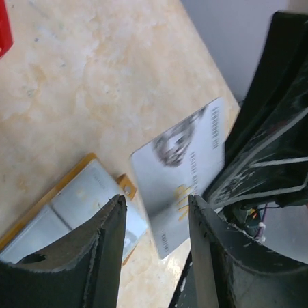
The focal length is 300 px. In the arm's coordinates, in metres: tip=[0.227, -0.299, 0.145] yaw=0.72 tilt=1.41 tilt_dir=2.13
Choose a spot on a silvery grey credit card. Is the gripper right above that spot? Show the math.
Silvery grey credit card: pixel (180, 171)
Spot straight below the gripper: (156, 202)
Error right in the image ≈ 0.000 m
Error up in the image ≈ 0.012 m
Image right, in the arm's axes = (cos(yaw), sin(yaw)) = (cos(0.72), sin(0.72)) = (0.752, 0.659)
Image up, in the arm's axes = (-sin(yaw), cos(yaw)) = (-0.659, 0.752)
Move = error right · image right + error up · image up = 0.000 · (0.752, 0.659) + 0.012 · (-0.659, 0.752) = (-0.008, 0.009) m
Goal = tip + move = (0.227, -0.299) + (-0.008, 0.009) = (0.219, -0.290) m
Length of the move = √((-0.008)² + 0.009²) = 0.012 m
Lined up (within 0.02 m)? 0.012 < 0.02, so yes
